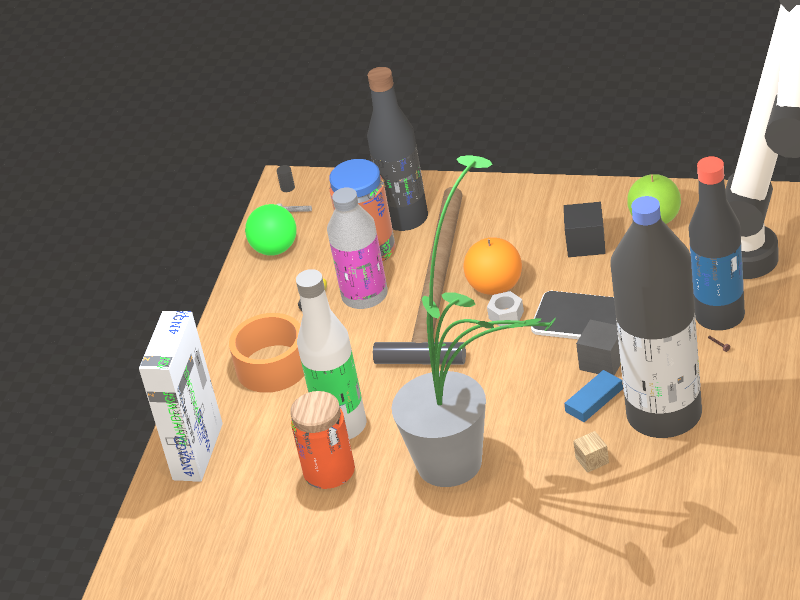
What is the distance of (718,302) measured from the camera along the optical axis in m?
2.642

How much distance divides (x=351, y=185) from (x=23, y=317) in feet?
4.565

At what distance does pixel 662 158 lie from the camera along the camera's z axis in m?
4.087

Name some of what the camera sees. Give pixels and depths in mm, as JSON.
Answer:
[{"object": "ball", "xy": [270, 229], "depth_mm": 2851}, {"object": "block", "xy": [591, 451], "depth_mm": 2513}]

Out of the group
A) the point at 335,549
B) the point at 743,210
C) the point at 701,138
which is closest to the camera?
the point at 335,549

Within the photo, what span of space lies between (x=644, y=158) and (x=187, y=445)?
1.733 m

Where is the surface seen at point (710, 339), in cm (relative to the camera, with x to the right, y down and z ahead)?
(37.1, 4.7, 265.7)

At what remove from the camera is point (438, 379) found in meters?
2.476

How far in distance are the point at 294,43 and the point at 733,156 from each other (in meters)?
0.986

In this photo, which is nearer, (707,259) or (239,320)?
(707,259)

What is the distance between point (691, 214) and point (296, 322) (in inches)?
20.91

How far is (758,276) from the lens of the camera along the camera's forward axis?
2726mm

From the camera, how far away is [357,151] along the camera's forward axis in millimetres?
4235

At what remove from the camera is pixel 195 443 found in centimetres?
258.0

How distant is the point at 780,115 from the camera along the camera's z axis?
97.16 inches

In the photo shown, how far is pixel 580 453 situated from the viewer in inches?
99.35

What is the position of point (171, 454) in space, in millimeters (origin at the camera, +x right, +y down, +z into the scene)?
(-265, 179, 2582)

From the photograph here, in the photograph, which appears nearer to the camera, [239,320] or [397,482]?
[397,482]
